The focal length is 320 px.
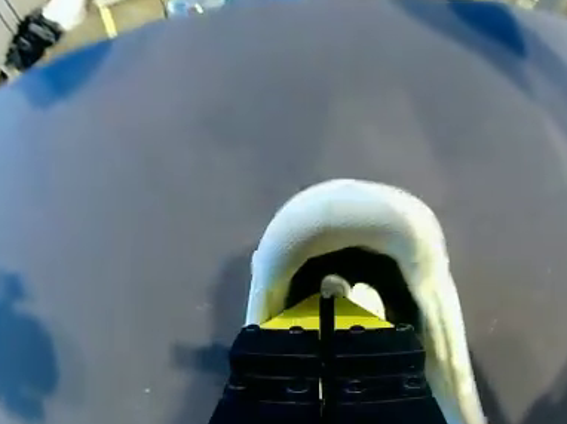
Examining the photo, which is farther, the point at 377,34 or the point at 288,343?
the point at 377,34

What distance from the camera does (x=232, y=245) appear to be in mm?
190

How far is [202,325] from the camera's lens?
0.585 feet

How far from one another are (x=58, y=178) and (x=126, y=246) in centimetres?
9.9

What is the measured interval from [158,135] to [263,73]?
92 millimetres

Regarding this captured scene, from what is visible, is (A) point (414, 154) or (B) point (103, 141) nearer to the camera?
(A) point (414, 154)

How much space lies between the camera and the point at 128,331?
18.0cm

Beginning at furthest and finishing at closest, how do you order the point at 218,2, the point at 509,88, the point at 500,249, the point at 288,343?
the point at 218,2 → the point at 509,88 → the point at 500,249 → the point at 288,343

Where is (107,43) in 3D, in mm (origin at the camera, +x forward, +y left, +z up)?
(251, 188, 161)

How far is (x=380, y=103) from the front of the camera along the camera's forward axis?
0.206 meters

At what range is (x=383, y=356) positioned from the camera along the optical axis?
0.243 ft

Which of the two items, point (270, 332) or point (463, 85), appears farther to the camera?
point (463, 85)

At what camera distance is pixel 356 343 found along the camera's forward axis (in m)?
0.080

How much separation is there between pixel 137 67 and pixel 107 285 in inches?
7.14

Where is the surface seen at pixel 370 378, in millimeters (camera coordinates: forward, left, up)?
(71, -21, -44)

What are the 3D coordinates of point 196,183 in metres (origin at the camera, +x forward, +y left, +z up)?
(0.202, 0.058, 0.018)

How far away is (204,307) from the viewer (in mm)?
181

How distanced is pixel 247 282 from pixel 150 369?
3.58 inches

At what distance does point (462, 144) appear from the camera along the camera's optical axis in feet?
0.633

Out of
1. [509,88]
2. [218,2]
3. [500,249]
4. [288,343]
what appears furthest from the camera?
[218,2]

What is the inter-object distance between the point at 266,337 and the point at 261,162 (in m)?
0.135

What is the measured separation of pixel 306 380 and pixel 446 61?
253 millimetres

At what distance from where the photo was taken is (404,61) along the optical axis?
215 mm
